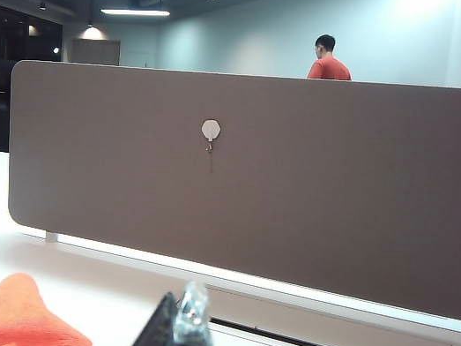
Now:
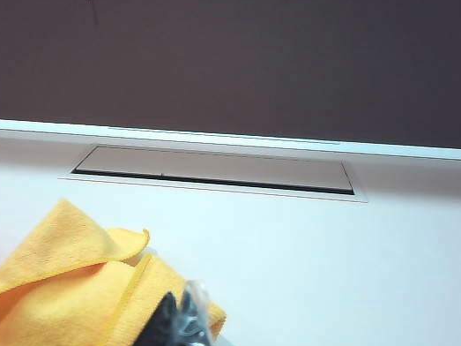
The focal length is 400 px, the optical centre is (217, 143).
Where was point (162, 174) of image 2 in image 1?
[256, 327]
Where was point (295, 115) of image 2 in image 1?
[398, 282]
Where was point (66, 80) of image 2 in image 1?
[177, 218]
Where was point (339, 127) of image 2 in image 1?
[448, 302]
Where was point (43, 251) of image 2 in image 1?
out of view
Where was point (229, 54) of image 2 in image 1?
[331, 212]
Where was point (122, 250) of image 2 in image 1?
out of view
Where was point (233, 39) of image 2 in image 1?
[335, 199]
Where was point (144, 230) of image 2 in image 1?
out of view
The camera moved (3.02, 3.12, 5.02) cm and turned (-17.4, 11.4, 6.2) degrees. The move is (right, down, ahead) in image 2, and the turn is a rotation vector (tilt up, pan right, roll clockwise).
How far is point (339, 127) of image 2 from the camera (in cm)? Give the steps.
Same point in image 1: (448, 302)
Lens distortion: small
Corrected for the turn = (448, 302) rotated by (17.4, -11.4, -6.2) degrees = (349, 147)
Disparity in y = 147 - 127 = 20 px
Pixels from centre = 147 - 143 = 4 px
Depth = (focal length · move down - pixels from centre · move ahead) / disparity = (400 · 3.12 - 4 · 5.02) / 20 = (1248 - 20.08) / 20 = 1227.92 / 20 = 61.4 cm
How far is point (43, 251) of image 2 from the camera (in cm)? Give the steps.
Same point in image 1: out of view, so can't triangulate
Depth ≈ 31.4 cm
